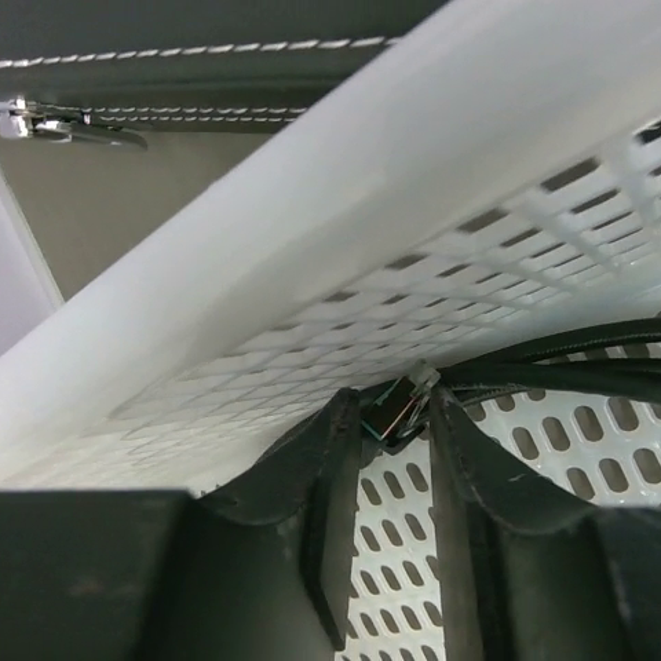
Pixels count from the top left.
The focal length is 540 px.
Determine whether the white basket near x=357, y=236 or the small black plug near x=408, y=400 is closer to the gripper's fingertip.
small black plug
